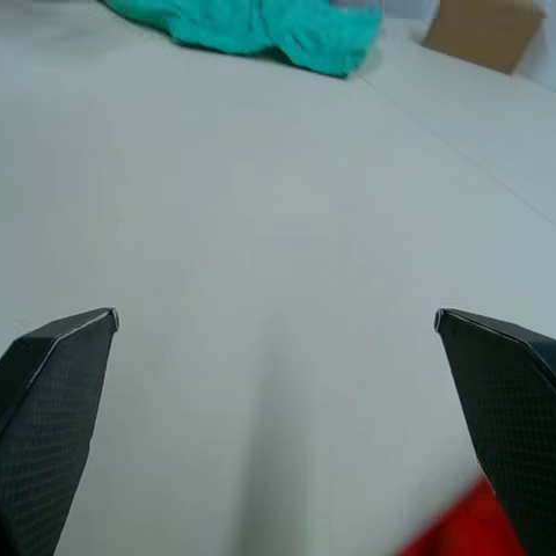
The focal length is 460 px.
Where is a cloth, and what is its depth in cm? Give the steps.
Location: (322, 37)
Endpoints: (129, 19), (372, 41)
Apparent span = sqrt((372 - 129)^2 + (41 - 19)^2) = 244 px
True span: about 27.2 cm
Distance from the camera = focal length * true span / apparent span = 460 * 27.2 / 244 = 51.3 cm
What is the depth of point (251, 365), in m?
0.184
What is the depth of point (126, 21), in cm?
47.6
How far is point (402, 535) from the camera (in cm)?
14.5
